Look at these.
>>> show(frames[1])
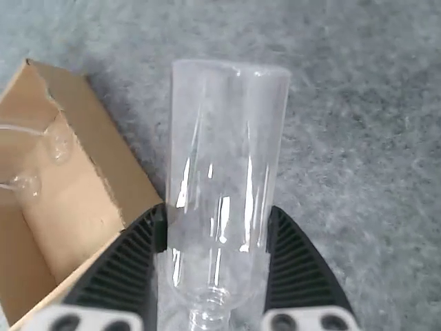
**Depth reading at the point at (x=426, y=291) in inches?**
~6.5 in

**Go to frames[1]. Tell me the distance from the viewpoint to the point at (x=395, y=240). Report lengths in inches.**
~6.8 in

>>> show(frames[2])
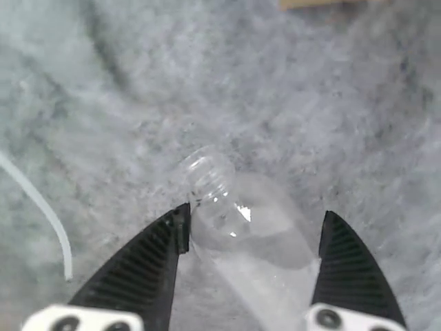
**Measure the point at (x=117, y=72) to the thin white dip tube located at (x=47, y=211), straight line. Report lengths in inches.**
~2.7 in

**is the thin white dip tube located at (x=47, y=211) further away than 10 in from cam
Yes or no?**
no

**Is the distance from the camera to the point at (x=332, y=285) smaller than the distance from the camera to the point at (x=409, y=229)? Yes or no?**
yes

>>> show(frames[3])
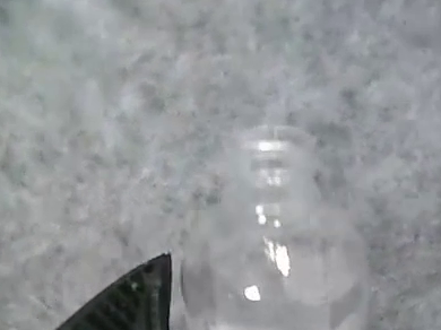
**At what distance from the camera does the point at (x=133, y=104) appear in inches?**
~4.8 in

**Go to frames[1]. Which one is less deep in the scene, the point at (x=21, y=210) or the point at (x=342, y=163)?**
the point at (x=342, y=163)

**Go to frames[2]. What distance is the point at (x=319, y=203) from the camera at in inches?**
~5.7 in

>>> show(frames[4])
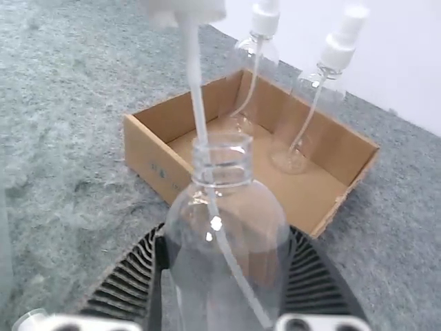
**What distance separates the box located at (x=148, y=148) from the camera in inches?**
~8.9 in

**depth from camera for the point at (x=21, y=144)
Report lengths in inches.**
~10.3 in

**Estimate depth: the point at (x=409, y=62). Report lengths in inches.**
~15.4 in

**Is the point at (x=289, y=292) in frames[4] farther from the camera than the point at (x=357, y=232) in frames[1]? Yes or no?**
no

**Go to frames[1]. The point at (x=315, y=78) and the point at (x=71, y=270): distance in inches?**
~10.4 in

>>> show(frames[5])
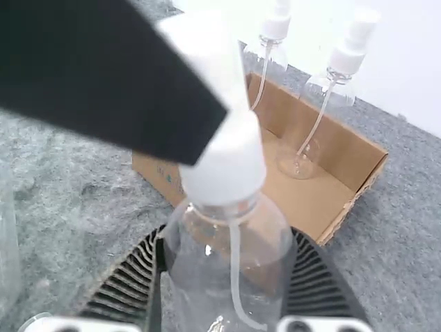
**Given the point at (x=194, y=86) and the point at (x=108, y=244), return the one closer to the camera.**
the point at (x=194, y=86)

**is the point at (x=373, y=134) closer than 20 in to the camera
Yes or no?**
yes

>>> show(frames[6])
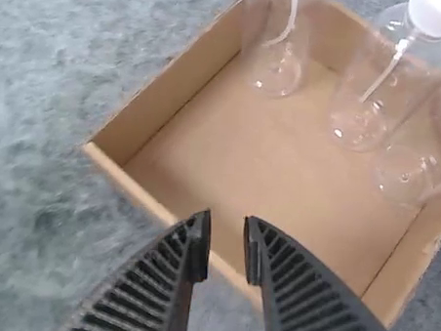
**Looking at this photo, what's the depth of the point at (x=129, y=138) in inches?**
~9.7 in

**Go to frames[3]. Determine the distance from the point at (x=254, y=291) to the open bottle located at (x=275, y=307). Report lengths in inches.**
~0.3 in

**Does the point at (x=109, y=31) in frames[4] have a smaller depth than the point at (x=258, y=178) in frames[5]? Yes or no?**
no

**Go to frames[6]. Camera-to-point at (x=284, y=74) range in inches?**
~10.8 in

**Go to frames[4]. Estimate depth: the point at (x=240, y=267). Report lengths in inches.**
~4.0 in

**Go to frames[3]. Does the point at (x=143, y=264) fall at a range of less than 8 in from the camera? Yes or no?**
yes

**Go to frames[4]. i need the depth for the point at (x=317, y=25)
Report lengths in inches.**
~16.7 in

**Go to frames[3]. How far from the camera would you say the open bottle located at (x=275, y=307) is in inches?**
~5.1 in

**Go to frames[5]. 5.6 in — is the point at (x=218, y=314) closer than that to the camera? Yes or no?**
yes

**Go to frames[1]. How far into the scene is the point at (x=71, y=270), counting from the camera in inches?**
~11.2 in

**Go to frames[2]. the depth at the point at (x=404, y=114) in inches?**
~5.2 in

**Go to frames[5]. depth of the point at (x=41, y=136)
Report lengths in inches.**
~11.0 in

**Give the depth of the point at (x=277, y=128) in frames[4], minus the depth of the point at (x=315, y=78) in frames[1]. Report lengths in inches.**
4.2 in

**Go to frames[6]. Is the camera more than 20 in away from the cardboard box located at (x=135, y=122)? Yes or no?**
no

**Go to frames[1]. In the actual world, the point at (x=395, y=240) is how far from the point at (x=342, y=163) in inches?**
~2.0 in

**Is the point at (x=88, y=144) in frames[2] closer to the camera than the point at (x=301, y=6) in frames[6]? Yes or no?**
yes

